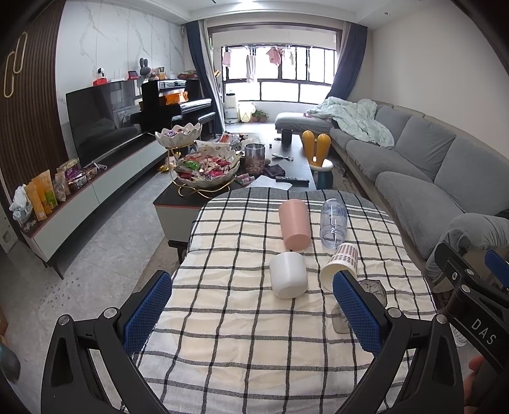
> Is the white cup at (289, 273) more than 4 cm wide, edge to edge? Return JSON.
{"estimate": true}
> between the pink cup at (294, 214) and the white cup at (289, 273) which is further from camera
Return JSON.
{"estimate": "pink cup"}
